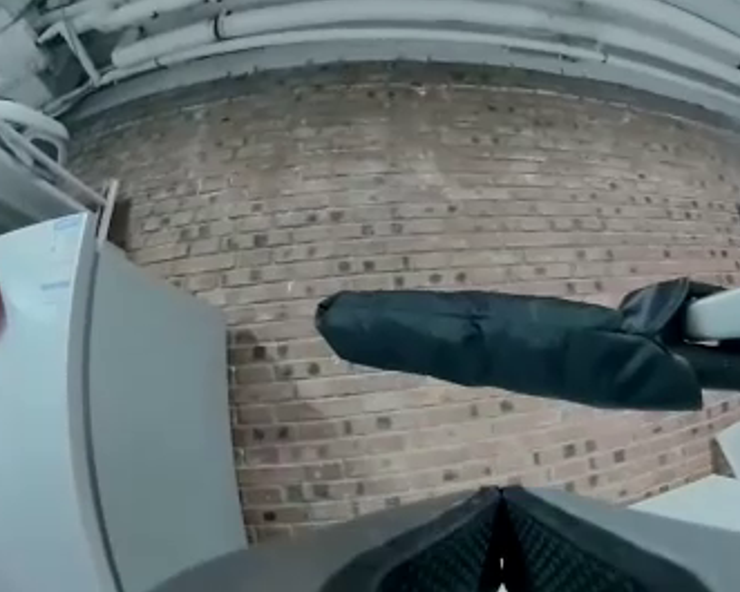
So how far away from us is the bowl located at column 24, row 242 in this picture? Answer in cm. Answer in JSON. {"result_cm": null}
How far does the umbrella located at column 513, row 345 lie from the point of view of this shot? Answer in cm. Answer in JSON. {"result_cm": 18.8}
